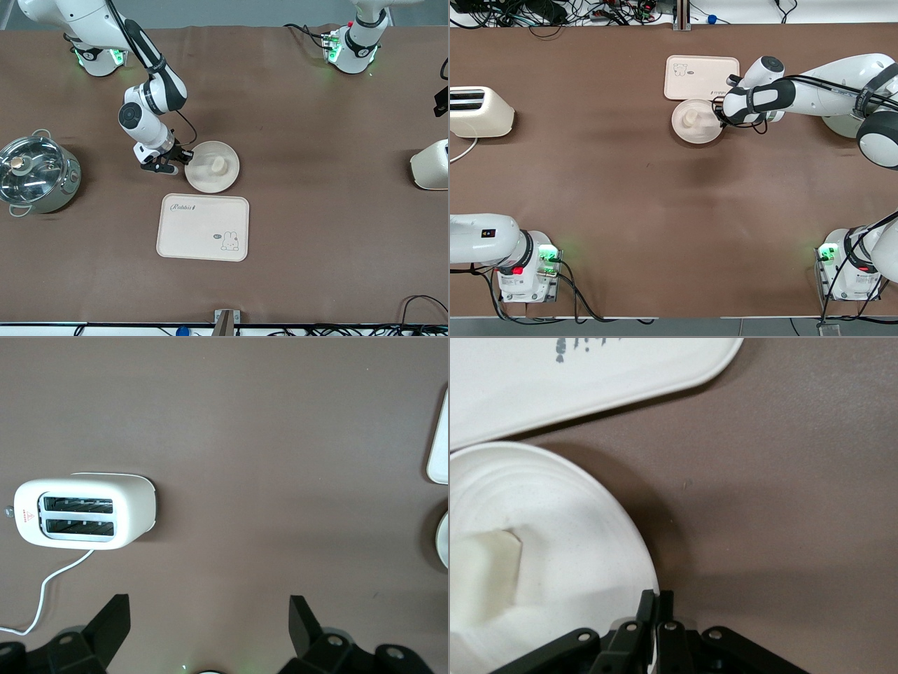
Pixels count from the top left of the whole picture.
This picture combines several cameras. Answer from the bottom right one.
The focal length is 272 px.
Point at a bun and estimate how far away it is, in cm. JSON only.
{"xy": [482, 575], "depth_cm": 17.6}
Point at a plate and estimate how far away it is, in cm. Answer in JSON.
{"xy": [570, 541], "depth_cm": 18.3}
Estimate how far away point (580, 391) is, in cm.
16.4
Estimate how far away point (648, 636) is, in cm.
12.5
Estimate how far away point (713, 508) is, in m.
0.16
